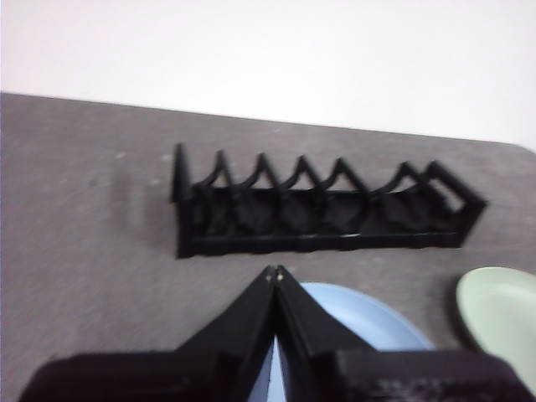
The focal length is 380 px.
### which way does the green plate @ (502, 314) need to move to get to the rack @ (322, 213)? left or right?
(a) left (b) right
(a)

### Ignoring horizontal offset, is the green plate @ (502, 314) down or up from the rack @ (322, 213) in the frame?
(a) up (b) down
(b)

